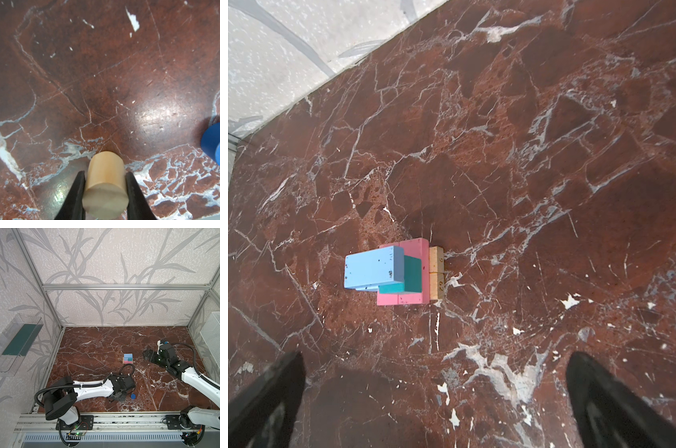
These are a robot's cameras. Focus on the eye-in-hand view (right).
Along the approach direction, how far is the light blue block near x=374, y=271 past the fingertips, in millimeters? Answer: Approximately 128 mm.
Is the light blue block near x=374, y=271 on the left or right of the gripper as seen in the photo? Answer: Confirmed: left.
